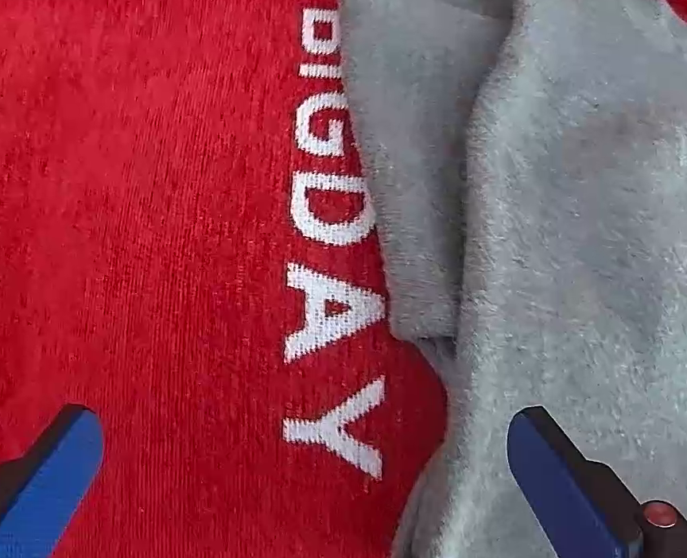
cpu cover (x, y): Cpu cover not found
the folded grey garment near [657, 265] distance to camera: 15.4 cm
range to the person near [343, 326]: No person in this image
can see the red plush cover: Yes
